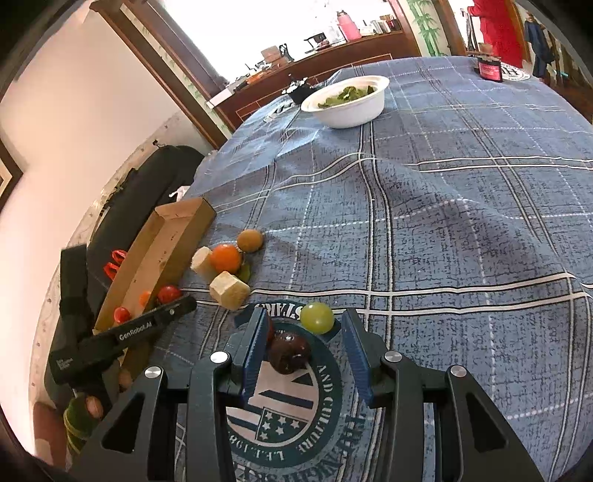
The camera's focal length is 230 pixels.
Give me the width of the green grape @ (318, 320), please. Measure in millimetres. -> That'd be about 23mm.
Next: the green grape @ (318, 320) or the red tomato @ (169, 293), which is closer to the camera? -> The green grape.
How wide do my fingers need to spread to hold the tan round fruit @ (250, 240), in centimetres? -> About 2.8cm, judging by the image.
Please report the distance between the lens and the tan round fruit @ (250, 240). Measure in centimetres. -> That's 23.4cm.
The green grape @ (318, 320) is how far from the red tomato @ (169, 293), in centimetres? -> I'd say 20.7cm.
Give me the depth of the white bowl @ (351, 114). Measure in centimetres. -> That's 27.8cm.
